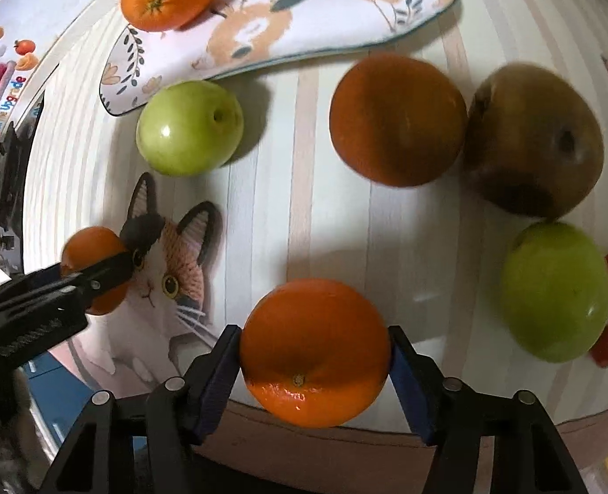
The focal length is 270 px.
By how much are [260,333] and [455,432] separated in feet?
0.226

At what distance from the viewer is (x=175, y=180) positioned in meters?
0.163

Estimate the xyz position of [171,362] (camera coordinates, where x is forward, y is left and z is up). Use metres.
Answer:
(0.171, 0.099, -0.084)

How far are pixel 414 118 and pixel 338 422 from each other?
0.111m

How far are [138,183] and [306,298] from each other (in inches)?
6.53

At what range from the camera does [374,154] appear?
0.284 feet

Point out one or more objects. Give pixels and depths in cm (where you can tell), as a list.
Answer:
- round table (270, 208): 14.4 cm
- cat mat (160, 286): 17.0 cm
- brown pear (534, 141)
- loose orange (398, 119): 7.8 cm
- floral mat (314, 27): 12.5 cm
- green apple (554, 291)

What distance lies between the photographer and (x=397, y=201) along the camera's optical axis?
125 millimetres

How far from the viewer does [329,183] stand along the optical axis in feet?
0.441

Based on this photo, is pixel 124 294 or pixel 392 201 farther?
pixel 124 294

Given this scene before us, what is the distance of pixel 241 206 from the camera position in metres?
0.149

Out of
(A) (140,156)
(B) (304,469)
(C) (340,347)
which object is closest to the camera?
(C) (340,347)

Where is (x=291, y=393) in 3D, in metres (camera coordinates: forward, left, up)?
(0.084, 0.005, -0.050)

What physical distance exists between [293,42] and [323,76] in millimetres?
31

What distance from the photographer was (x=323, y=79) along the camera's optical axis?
0.436 feet

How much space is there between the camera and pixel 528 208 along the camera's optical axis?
76mm

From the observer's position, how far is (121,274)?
0.140 metres
